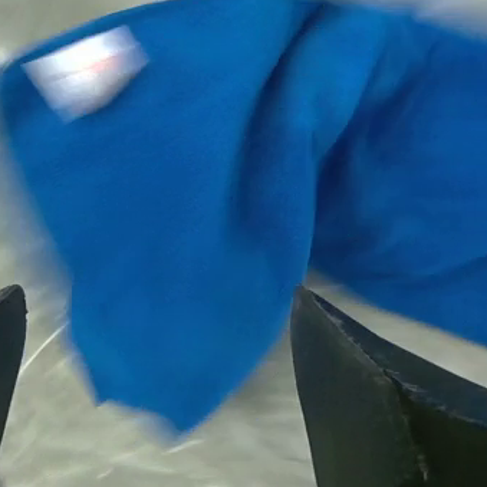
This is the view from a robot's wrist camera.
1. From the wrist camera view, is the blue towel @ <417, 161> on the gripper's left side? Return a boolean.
false
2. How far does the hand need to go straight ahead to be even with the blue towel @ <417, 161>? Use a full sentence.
Only counting the approach direction, the blue towel @ <417, 161> is forward of the fingertip plane by 6.6 inches.
